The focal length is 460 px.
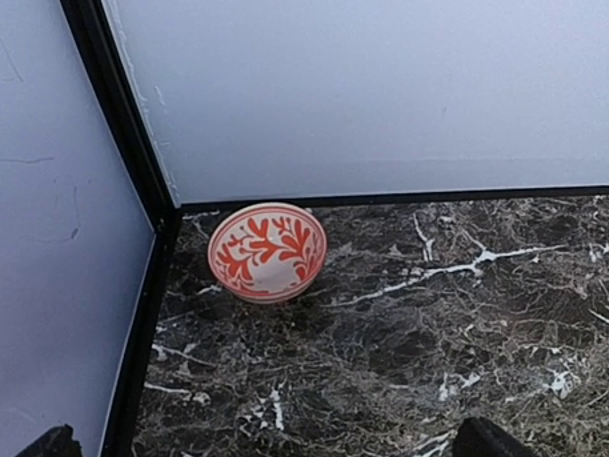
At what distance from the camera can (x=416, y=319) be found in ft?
1.428

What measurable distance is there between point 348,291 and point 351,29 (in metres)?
0.261

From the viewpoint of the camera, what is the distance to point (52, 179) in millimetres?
360

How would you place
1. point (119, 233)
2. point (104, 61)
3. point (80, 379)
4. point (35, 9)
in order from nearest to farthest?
point (35, 9)
point (80, 379)
point (104, 61)
point (119, 233)

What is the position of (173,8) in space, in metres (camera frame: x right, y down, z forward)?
(-0.125, -0.216, 0.400)

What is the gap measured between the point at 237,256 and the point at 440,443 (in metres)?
0.270

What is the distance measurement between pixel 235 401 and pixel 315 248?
16.5 centimetres

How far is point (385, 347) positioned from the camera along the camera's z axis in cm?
41.8

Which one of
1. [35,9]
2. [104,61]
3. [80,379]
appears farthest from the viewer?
[104,61]

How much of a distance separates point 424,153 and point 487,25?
171mm

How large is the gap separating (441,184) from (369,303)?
0.199 meters

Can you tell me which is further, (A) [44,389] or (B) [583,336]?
(B) [583,336]

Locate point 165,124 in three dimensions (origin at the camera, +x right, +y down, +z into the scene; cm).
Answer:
(-15.9, -12.0, 50.3)

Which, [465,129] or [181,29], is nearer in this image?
[181,29]

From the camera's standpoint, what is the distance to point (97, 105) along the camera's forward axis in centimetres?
44.3

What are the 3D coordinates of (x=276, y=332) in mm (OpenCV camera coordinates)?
(-26, 101, 438)

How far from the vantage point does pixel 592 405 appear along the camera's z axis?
35.0 cm

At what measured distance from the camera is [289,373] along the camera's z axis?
16.05 inches

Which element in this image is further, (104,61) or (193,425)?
(104,61)

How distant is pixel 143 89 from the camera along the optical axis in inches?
18.46

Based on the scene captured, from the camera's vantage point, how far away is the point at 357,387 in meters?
0.394

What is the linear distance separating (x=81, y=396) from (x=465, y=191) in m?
0.498

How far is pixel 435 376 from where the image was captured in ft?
1.292
